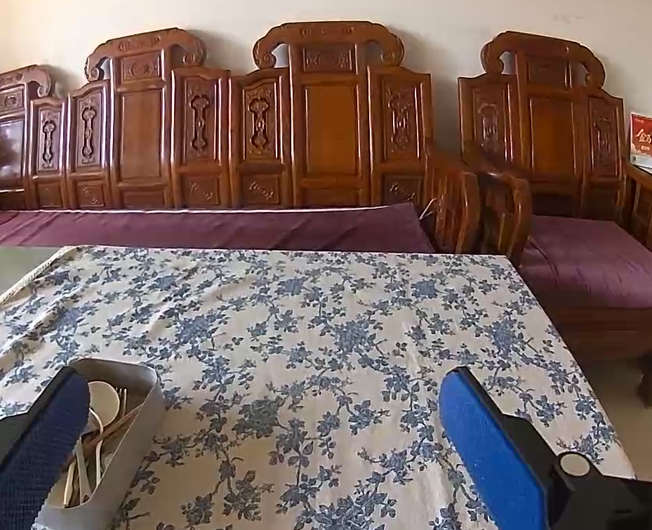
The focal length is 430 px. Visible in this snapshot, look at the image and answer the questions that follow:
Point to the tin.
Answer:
(109, 452)

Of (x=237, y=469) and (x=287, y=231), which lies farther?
(x=287, y=231)

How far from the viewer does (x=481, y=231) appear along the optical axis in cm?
92.9

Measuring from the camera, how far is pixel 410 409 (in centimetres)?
48.0

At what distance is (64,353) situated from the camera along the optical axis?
21.30 inches

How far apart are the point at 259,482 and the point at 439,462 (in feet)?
0.606

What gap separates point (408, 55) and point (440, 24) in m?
0.174

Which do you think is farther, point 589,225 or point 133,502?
point 589,225

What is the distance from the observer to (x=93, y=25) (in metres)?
1.372

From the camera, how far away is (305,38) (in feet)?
4.424

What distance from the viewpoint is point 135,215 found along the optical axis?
1423 mm

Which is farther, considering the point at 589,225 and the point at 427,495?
the point at 589,225

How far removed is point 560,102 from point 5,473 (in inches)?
66.77

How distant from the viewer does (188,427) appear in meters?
0.444

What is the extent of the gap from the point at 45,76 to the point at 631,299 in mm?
2213

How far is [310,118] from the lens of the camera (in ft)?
4.674

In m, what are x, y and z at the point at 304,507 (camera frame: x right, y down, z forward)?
(-0.013, 0.225, 0.358)

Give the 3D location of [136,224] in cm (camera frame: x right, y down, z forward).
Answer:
(-63.0, -13.5, 134.3)
